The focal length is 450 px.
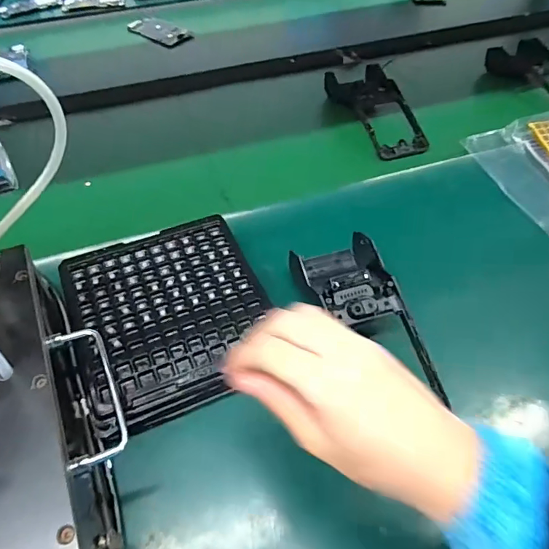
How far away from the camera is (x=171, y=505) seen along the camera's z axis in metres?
0.335

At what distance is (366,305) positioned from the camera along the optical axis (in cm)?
40.4

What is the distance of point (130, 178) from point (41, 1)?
0.656 metres

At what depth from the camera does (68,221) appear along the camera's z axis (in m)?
0.477

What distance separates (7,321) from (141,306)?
4.55 inches

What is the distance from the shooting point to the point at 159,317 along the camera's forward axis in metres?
0.377

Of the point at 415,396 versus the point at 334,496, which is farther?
the point at 334,496

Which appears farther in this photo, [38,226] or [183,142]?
[183,142]

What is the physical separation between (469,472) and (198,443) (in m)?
0.200

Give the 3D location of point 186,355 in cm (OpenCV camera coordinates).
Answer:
(-7.0, 6.4, 35.7)

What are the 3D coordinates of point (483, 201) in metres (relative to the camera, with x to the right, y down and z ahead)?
(0.237, -0.084, 0.542)

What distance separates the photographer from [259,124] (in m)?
0.733

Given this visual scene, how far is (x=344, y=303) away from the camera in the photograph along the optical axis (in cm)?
40.8

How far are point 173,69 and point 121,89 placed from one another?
18.0 centimetres

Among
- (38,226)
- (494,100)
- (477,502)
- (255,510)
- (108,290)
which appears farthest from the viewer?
(494,100)

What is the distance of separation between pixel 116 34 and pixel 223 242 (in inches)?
24.45

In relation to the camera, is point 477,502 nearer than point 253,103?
Yes

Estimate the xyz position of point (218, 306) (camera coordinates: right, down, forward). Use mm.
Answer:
(-50, 28, 389)

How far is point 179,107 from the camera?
71.5 cm

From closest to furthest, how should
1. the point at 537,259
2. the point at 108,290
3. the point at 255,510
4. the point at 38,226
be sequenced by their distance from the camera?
the point at 255,510 → the point at 108,290 → the point at 38,226 → the point at 537,259

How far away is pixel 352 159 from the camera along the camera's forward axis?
0.632 metres

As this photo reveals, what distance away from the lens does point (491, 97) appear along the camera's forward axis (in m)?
0.706

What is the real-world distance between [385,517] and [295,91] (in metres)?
0.584
